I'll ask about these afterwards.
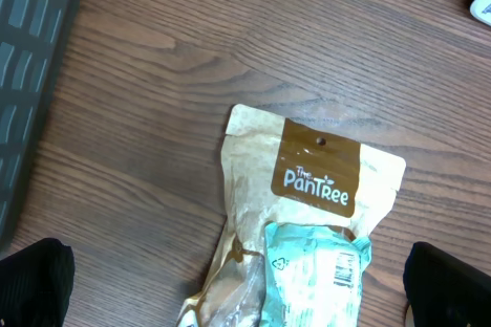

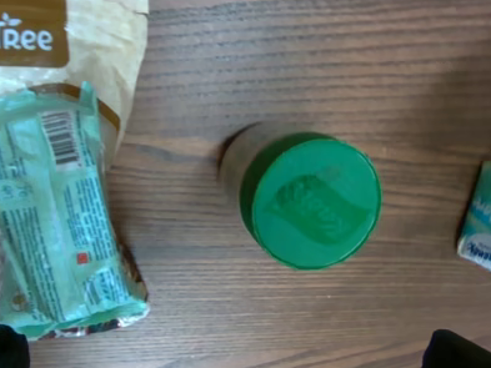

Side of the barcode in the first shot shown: right.
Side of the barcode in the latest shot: left.
